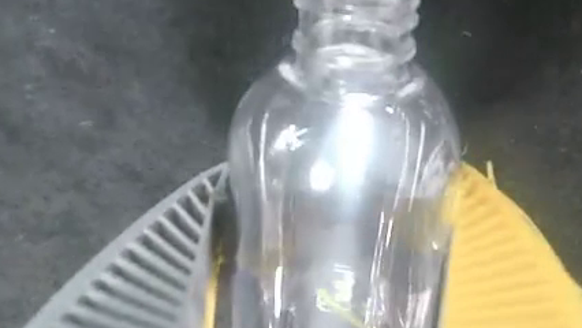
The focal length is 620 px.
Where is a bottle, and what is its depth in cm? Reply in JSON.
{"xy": [344, 157], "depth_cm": 10.4}
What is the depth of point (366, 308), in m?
0.107
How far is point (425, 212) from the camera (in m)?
0.107
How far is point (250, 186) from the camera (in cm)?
11.0
